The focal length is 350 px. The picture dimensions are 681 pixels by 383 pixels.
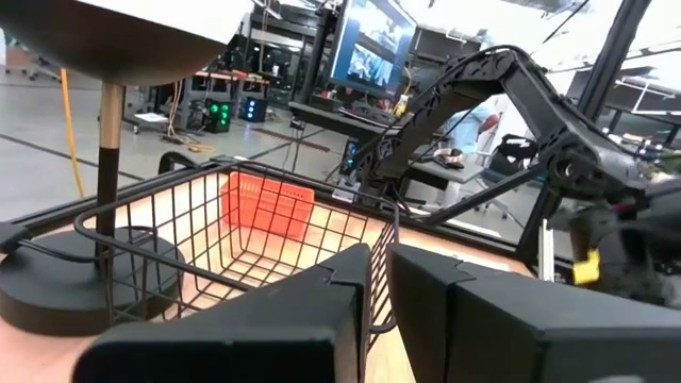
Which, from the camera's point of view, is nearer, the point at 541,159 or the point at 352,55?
the point at 541,159

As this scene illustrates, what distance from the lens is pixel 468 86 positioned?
0.520m

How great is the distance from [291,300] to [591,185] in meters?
0.363

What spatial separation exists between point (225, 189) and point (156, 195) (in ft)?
0.443

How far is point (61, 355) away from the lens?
0.264m

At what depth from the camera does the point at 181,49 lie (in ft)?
0.847

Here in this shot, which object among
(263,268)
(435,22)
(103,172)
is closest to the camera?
(103,172)

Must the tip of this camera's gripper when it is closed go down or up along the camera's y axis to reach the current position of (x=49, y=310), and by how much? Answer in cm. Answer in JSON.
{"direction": "down", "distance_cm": 7.3}

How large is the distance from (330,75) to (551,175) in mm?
1125

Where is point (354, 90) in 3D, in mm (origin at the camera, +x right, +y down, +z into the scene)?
(50, -466, 1542)

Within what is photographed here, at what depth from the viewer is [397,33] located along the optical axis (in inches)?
65.64

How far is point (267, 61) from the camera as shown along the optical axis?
4810 mm

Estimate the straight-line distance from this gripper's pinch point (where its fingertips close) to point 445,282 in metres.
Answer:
0.047

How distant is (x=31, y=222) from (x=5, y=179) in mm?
2646

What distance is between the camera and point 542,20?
3749mm

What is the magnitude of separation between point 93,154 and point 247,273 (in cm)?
346.8

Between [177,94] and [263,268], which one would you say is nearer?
[263,268]

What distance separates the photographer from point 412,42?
183.5cm

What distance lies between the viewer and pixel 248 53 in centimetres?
481.9

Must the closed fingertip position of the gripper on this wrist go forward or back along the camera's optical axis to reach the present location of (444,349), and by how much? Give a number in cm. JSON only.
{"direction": "back", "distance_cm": 4.9}

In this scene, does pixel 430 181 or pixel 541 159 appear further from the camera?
pixel 430 181

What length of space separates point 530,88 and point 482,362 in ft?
1.498

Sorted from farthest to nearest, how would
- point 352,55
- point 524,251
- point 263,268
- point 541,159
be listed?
point 352,55 → point 524,251 → point 263,268 → point 541,159

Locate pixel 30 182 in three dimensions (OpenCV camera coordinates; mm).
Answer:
(-2128, -86, 2313)

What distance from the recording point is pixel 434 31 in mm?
4049

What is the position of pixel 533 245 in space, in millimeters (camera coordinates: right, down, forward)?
(408, 108, 735)

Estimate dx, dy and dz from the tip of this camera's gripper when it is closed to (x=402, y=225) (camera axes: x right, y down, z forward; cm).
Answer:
(12.2, 4.8, 65.9)
